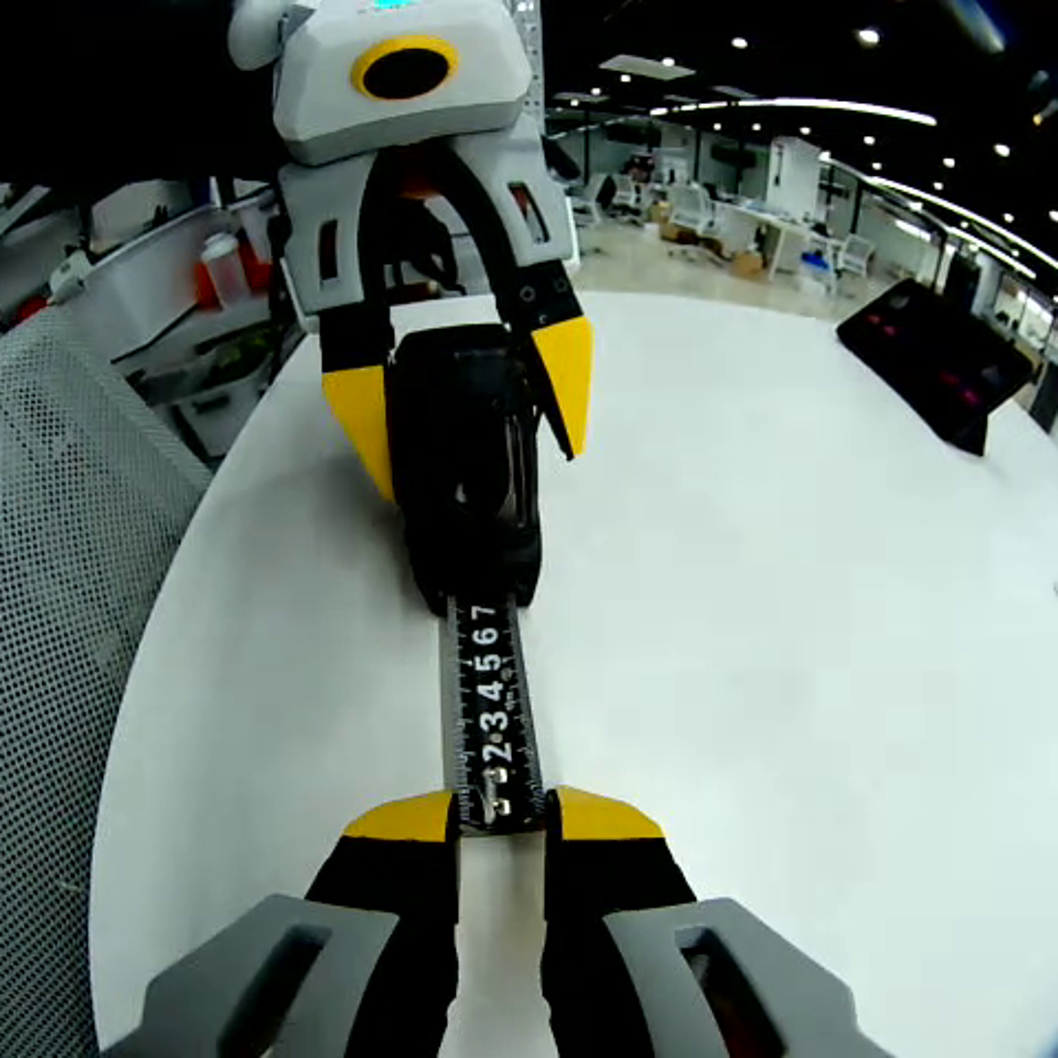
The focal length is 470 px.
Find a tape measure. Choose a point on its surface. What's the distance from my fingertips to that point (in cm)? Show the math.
Where the fingertips would meet: at (516, 773), depth ≈ 12.5 cm
Tape measure: at (494, 772), depth ≈ 12.1 cm
Forward = object depth - fingertip depth = 12.1 - 12.5 = -0.4 cm
Right of the fingertips ≈ -0.6 cm
Down from the fingertips ≈ -0.3 cm
Distance = sqrt(forward^2 + right^2 + down^2) = sqrt((-0.4)^2 + (-0.6)^2 + (-0.3)^2) = 0.8 cm
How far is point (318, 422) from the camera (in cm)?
27.6
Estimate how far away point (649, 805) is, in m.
0.123
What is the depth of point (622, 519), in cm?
20.2
